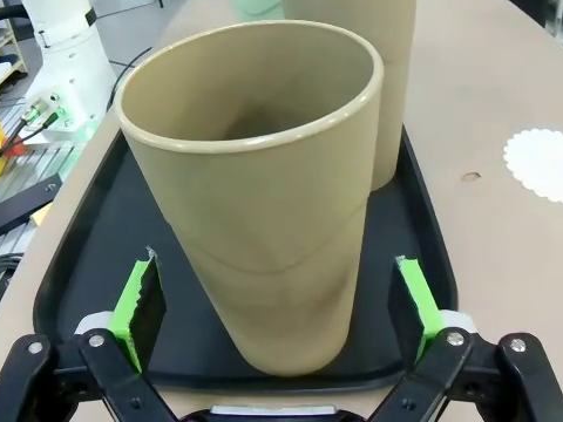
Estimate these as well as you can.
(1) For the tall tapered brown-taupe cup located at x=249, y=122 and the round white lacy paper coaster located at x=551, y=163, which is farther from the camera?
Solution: The round white lacy paper coaster is the farther one.
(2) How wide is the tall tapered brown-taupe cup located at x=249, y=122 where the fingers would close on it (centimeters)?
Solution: Looks like 7.0 cm.
